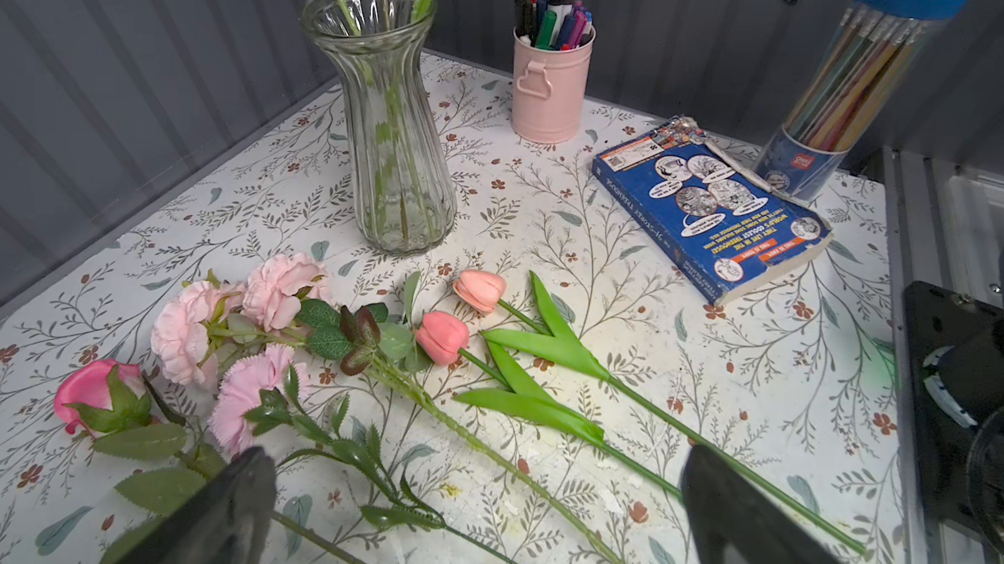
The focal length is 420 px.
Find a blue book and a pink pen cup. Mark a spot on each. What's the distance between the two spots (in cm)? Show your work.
Blue book: pixel (733, 230), depth: about 39.9 cm
Pink pen cup: pixel (550, 74), depth: about 46.7 cm
Offset in the image plane: about 22.9 cm
Depth offset = 46.7 - 39.9 = 6.8 cm
Distance = sqrt(offset in the image plane^2 + depth offset^2) = sqrt(22.9^2 + 6.8^2) = 23.9 cm
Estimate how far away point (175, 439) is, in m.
0.290
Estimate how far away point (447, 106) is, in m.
0.596
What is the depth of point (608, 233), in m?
0.438
